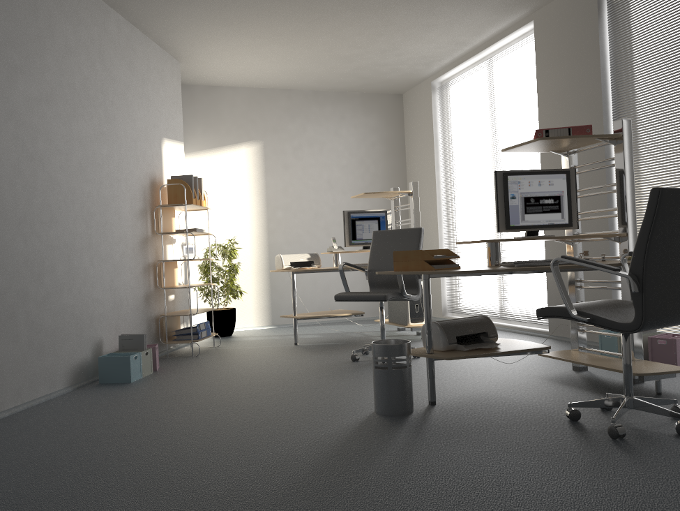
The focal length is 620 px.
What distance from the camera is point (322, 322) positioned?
7889 mm

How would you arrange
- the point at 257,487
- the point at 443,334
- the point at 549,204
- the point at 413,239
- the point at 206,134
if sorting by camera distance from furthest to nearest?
the point at 206,134 → the point at 413,239 → the point at 549,204 → the point at 443,334 → the point at 257,487

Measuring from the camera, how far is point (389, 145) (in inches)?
326

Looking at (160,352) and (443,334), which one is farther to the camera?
(160,352)

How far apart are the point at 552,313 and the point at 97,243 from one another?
3.40 m

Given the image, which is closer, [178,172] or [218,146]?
[178,172]

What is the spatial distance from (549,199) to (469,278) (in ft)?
11.7

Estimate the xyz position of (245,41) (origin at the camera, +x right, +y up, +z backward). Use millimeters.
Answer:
(-931, 2099, -6064)

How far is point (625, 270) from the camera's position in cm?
313

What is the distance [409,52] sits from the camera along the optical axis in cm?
663

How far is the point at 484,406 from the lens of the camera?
10.8 ft

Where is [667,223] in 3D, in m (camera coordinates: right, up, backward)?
(1.34, 0.13, -2.54)

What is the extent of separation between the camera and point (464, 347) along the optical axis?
3.39m

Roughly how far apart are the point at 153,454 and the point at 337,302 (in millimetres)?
5337

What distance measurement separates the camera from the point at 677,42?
4.36 metres

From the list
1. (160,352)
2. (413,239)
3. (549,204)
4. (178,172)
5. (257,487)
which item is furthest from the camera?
(178,172)

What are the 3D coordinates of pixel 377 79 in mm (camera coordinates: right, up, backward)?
(462, 2159, -7583)

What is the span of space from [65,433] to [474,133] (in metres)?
5.22

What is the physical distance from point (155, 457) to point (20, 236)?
192cm

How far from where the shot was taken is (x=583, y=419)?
295 cm

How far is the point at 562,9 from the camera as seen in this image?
5343mm

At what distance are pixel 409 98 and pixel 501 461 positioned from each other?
645 centimetres
